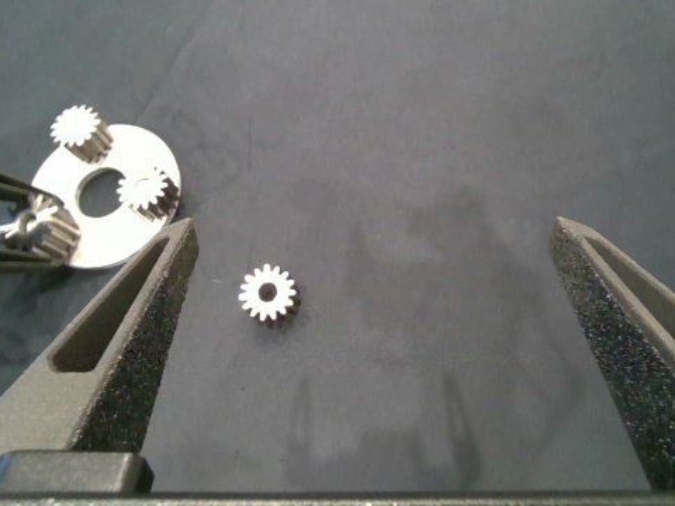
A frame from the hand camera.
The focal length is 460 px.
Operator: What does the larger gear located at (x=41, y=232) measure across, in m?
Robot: 0.04 meters.
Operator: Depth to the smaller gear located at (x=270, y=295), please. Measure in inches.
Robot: 14 inches.
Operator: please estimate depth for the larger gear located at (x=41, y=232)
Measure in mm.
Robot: 350 millimeters.
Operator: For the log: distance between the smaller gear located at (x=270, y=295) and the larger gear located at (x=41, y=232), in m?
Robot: 0.18 meters.
